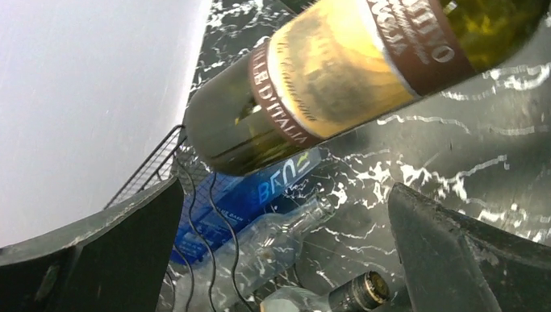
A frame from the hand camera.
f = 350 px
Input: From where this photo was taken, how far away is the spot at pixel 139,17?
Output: approximately 24.8 inches
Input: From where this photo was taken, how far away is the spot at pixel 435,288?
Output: approximately 4.0 inches
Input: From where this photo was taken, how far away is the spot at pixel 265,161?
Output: approximately 8.5 inches
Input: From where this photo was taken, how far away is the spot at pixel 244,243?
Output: approximately 16.9 inches
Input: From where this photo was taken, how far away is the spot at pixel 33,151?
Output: approximately 21.6 inches
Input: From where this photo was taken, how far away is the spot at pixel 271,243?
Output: approximately 14.9 inches
